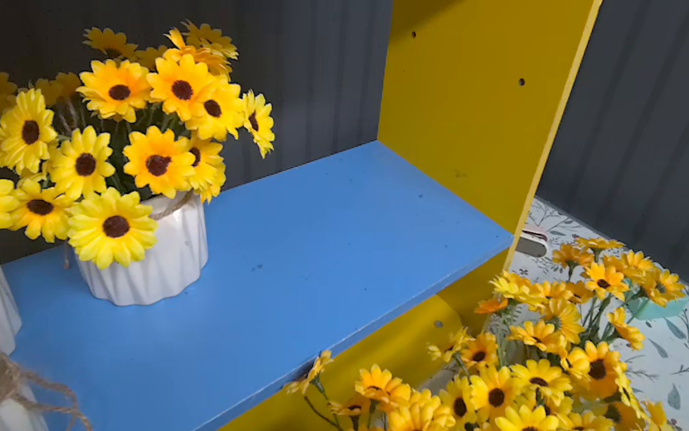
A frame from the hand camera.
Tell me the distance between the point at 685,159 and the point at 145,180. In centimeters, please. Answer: 69.3
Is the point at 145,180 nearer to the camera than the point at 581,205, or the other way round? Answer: point at 145,180
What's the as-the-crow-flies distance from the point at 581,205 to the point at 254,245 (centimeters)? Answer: 61.2
